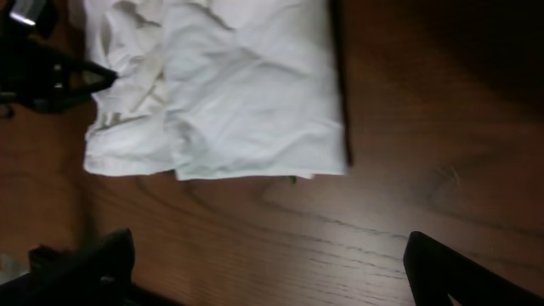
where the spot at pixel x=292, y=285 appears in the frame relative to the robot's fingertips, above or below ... below
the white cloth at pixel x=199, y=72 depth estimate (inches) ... 10
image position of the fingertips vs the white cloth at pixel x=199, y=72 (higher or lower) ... lower
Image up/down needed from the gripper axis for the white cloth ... up
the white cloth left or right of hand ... left
